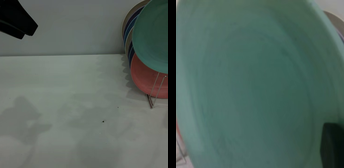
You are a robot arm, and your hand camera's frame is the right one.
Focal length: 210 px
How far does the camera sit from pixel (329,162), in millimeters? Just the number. 105
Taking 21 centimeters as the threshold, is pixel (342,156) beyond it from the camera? No
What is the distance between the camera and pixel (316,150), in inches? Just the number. 6.0
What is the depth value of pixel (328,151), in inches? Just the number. 4.2
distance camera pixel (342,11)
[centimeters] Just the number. 44.0
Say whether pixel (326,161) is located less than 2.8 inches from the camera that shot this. No
